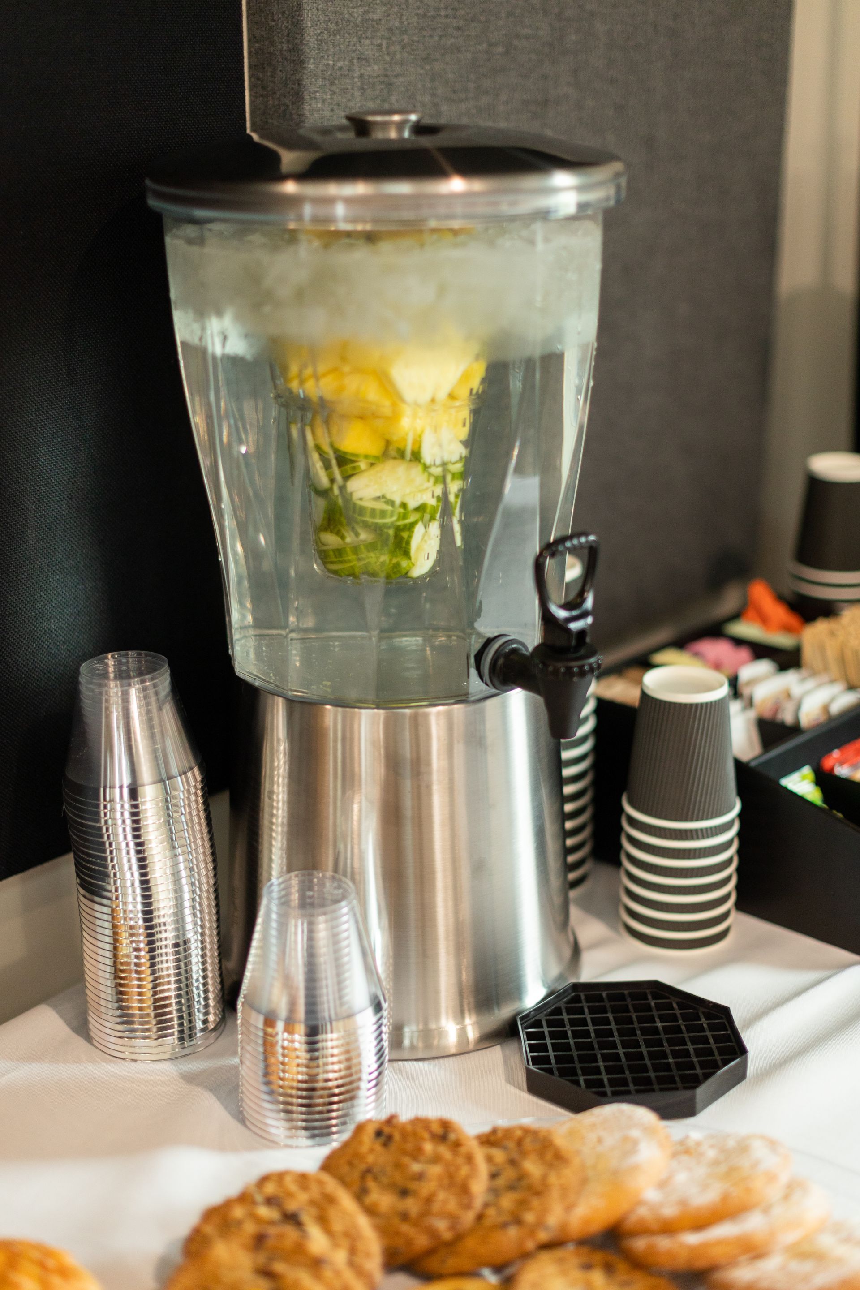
| closest between the black octagonal drip tray at <631, 1048> and the stainless steel dispenser lid | the stainless steel dispenser lid |
| direct distance the beverage dispenser at <400, 525>–the black octagonal drip tray at <631, 1048> | 35.1cm |
| length of the stainless steel dispenser lid | 25.3cm |
